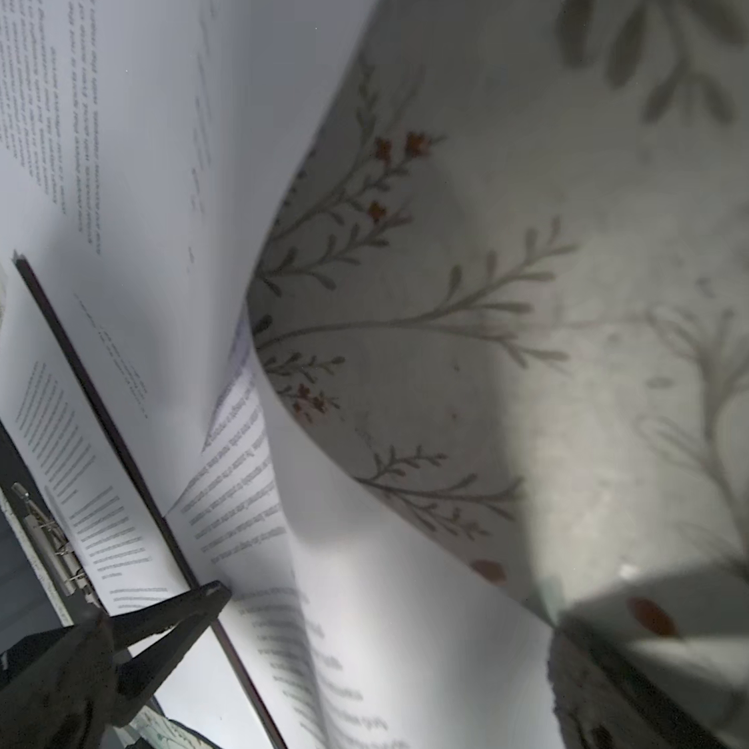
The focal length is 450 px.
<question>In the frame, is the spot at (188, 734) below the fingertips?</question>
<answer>Yes.</answer>
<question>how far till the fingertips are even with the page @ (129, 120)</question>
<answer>8.6 cm.</answer>
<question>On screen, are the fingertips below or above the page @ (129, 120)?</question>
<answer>Below.</answer>
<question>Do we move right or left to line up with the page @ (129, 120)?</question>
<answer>Left.</answer>
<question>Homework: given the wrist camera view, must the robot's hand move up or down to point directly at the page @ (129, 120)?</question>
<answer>Up.</answer>
